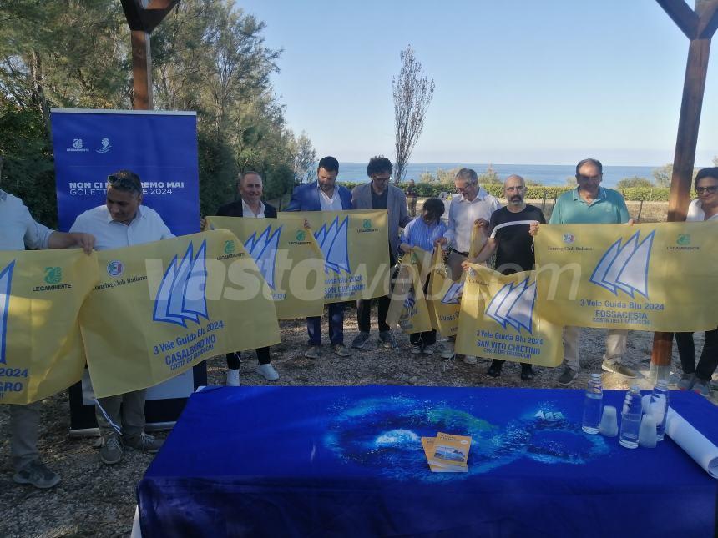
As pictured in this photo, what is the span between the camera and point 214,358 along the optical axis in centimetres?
569

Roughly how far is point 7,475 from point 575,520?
3422mm

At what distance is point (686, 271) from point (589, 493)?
346 cm

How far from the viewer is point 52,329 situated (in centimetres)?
302

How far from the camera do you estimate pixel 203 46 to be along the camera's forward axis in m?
23.9

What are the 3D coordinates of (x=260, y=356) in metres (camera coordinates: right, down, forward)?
(-0.97, 0.86, 5.08)

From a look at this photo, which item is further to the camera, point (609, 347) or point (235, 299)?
point (609, 347)

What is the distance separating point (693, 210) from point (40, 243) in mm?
5373

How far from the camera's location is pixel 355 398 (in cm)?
273

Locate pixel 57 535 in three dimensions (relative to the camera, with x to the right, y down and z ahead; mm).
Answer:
(-1648, 1454, 2834)

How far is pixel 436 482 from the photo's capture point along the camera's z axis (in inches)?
78.0

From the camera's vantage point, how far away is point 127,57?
1978 cm

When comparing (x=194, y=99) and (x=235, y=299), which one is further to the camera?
(x=194, y=99)

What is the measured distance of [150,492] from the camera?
198 cm

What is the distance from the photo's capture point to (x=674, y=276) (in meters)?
4.64

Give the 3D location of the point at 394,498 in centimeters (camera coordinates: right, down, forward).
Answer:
(13, 86, 195)

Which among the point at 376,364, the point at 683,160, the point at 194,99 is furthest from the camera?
the point at 194,99

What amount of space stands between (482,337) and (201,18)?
23.4m

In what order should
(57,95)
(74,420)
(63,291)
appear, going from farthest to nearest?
(57,95) → (74,420) → (63,291)

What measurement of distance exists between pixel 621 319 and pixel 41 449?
16.0 feet

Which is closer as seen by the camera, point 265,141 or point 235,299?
point 235,299

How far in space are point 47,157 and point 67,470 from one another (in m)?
6.24

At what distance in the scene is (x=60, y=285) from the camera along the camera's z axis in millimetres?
3039
